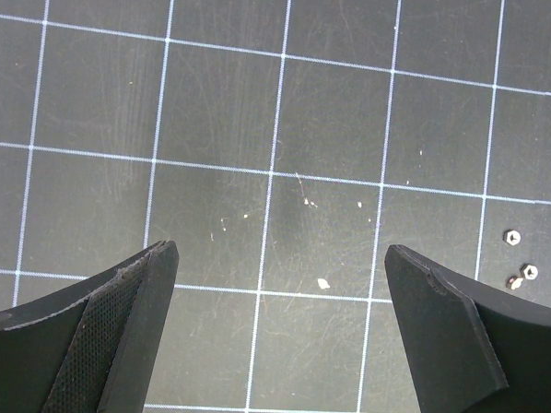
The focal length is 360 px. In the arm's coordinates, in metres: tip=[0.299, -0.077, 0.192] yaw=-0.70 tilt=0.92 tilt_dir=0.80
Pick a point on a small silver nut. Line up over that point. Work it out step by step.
Small silver nut: at (529, 271)
Spot straight below the gripper: (264, 236)
Offset right in the image ≈ 0.259 m
Offset up in the image ≈ -0.036 m
Image right, in the arm's axes = (cos(yaw), sin(yaw)) = (cos(-0.70), sin(-0.70)) = (0.765, -0.644)
Image up, in the arm's axes = (-sin(yaw), cos(yaw)) = (0.644, 0.765)
Move = offset right × image right + offset up × image up = 0.259 × (0.765, -0.644) + (-0.036) × (0.644, 0.765) = (0.175, -0.194) m
Target = tip + move = (0.299, -0.077) + (0.175, -0.194) = (0.474, -0.271) m
Length of the move = √(0.175² + (-0.194)²) = 0.261 m
Lined up to begin with (within 0.02 m)? 0.261 ≥ 0.02, so no
